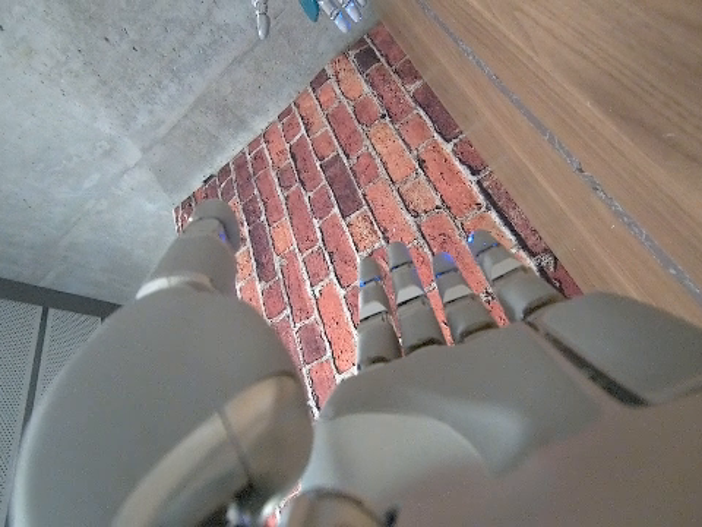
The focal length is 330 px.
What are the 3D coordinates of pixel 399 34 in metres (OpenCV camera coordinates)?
(0.113, -0.480, 0.753)

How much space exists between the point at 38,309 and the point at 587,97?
5.750ft

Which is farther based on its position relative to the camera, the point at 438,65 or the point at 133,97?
the point at 133,97

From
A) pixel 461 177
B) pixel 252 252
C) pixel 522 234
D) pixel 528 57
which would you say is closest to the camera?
pixel 528 57

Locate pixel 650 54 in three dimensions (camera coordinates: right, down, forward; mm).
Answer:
(151, -97, 162)

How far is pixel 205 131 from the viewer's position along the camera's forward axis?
3.483 feet

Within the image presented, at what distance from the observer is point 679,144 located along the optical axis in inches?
6.81

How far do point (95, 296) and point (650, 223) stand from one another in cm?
182.7

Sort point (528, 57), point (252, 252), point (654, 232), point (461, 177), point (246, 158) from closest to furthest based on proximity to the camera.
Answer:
point (654, 232) < point (528, 57) < point (461, 177) < point (252, 252) < point (246, 158)

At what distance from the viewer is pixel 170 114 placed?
996 millimetres

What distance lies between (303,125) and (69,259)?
1.047m

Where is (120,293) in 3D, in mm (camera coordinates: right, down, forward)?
(-1034, 125, 1500)

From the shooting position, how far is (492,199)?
1.969 ft

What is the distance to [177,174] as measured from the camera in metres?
1.146

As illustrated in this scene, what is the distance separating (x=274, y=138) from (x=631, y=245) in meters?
0.943

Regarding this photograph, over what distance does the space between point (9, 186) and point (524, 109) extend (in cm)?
138.4

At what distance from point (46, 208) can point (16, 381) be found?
0.555 m

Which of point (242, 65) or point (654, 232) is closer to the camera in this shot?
point (654, 232)

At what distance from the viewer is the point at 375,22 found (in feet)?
3.093

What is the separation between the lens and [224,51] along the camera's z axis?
918mm

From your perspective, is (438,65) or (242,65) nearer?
(438,65)

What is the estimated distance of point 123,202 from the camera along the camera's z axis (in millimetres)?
1169

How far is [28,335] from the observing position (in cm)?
122.6
